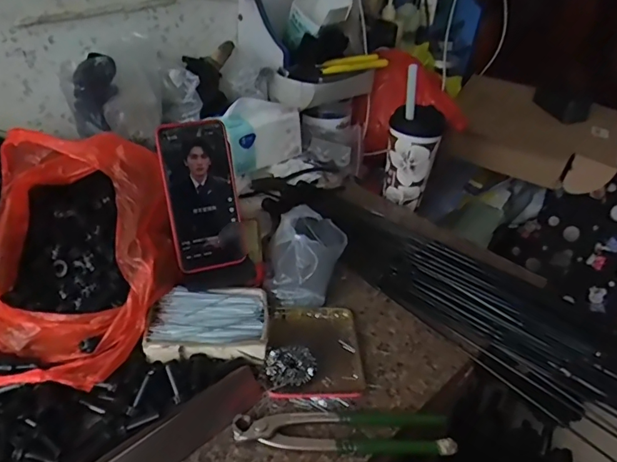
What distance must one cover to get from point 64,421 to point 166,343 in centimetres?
11.3

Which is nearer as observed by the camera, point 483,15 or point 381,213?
point 381,213

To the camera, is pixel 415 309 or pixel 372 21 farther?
pixel 372 21

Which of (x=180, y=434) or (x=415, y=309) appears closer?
(x=180, y=434)

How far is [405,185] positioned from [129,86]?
453mm

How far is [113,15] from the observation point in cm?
73.7

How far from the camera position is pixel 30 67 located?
696 millimetres

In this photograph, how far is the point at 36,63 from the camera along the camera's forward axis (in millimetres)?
699

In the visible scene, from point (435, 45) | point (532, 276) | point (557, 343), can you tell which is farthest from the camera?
point (435, 45)

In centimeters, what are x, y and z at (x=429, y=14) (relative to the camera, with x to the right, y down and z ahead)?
(28.9, -52.1, 118.2)

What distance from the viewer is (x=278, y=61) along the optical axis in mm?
849

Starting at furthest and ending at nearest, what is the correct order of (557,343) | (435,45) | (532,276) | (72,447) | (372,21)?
1. (435,45)
2. (372,21)
3. (532,276)
4. (557,343)
5. (72,447)

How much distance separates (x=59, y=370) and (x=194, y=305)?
0.147 meters

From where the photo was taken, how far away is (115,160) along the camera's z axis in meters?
0.533

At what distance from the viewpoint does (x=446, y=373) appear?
0.520m

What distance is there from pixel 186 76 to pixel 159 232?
312 millimetres

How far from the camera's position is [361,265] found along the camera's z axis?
0.642 metres

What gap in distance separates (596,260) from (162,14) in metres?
1.141

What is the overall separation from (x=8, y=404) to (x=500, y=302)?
527mm

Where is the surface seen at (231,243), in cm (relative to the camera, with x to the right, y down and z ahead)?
(-8.8, 1.4, 55.2)

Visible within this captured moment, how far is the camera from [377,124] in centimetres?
92.8

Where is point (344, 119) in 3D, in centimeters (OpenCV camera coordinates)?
(6.5, -20.3, 88.8)

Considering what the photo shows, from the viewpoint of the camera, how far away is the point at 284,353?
20.15 inches
